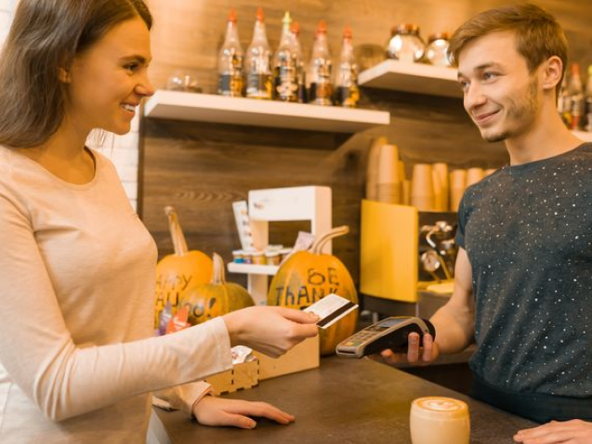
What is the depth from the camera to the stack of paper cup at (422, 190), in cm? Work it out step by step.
Edge pixels: (422, 163), (422, 211)
Physical size across the view ≈ 18.3 cm
Size in pixels = 211 − 163 = 48 px
Focal length ≈ 600 px
Distance = focal length × physical size / size in pixels = 600 × 18.3 / 48 = 228.8 cm
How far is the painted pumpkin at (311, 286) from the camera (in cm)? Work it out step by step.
Edge pixels: (331, 229), (331, 353)
Physical size across the view ≈ 34.6 cm
Size in pixels = 353 − 229 = 124 px
Distance = focal length × physical size / size in pixels = 600 × 34.6 / 124 = 167.4 cm
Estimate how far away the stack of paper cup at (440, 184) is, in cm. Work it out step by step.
Edge pixels: (440, 162), (441, 211)
Physical size across the view ≈ 19.3 cm
Size in pixels = √((441 − 440)² + (211 − 162)²) = 49 px
Distance = focal length × physical size / size in pixels = 600 × 19.3 / 49 = 236.3 cm
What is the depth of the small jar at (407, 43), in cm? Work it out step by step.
Edge pixels: (385, 47), (425, 47)
Physical size across the view ≈ 16.0 cm
Size in pixels = 425 − 385 = 40 px
Distance = focal length × physical size / size in pixels = 600 × 16.0 / 40 = 240.0 cm
